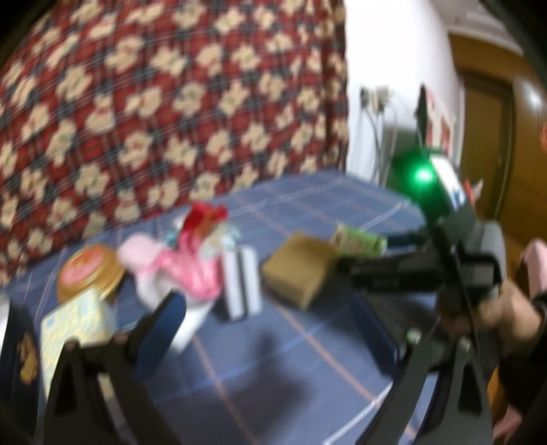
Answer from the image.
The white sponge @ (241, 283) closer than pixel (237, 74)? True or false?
True.
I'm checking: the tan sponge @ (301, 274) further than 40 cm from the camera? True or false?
False.
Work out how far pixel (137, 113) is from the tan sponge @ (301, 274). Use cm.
39.5
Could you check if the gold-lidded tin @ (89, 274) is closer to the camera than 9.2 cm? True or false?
False.
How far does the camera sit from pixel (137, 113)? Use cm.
29.0
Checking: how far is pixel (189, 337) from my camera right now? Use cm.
16.6
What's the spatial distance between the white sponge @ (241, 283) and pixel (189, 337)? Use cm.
7.3
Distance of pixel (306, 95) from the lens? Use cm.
48.1
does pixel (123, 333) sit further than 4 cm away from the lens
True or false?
True.
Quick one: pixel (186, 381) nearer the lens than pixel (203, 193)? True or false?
True.
